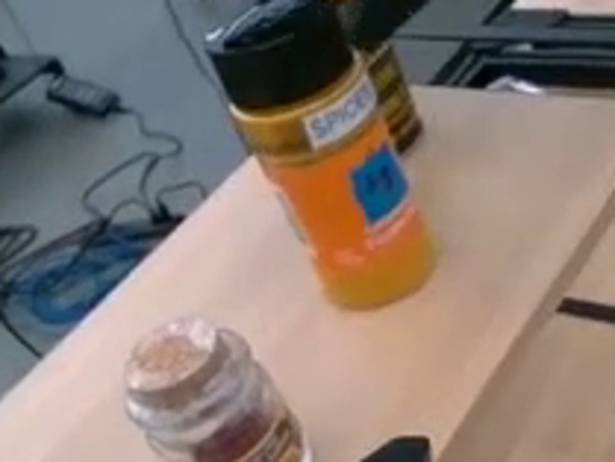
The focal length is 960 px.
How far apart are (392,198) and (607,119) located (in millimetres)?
124

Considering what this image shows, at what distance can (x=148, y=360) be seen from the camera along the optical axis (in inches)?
11.65

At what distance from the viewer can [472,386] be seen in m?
0.318

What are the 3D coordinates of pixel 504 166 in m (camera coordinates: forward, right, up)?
(0.412, 0.086, 0.028)

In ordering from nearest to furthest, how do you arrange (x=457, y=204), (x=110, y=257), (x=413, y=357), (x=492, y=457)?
(x=413, y=357), (x=457, y=204), (x=492, y=457), (x=110, y=257)

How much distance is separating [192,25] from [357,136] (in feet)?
9.636

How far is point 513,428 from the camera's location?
19.26 inches

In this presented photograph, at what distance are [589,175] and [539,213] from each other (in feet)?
0.097

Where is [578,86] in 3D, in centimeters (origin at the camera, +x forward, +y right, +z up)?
(73.1, 21.1, 11.4)

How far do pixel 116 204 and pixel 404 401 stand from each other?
217.1 cm

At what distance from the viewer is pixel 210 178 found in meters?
2.382

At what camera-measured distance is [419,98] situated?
482mm

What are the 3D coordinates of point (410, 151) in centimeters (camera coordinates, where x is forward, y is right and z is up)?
(44.8, 4.9, 3.7)

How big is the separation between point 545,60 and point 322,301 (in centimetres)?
42.6

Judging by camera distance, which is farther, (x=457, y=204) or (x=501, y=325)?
(x=457, y=204)

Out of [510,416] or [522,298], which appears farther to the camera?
[510,416]

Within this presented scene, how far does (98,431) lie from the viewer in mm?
376

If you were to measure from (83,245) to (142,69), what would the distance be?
0.856 metres

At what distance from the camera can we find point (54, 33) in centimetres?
350.9

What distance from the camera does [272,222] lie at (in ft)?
1.460

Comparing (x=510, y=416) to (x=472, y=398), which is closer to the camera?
(x=472, y=398)

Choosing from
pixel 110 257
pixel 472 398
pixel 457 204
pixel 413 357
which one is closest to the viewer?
pixel 472 398

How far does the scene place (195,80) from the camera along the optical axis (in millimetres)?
2843
